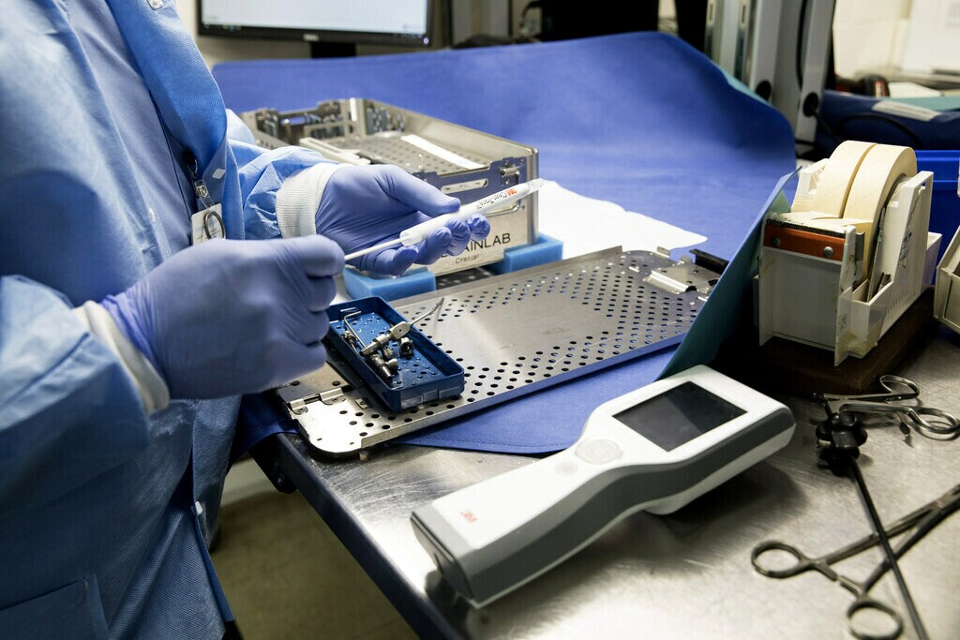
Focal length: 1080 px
Q: Can you see whether the stainless steel perforated tray near (516, 340) or the white handheld electronic device is farther from the camera?
A: The stainless steel perforated tray.
Q: narrower than 0.07 metres, the tape dispenser?
A: No.
Q: distance camera the tape dispenser
Use metres.
A: 0.830 metres.
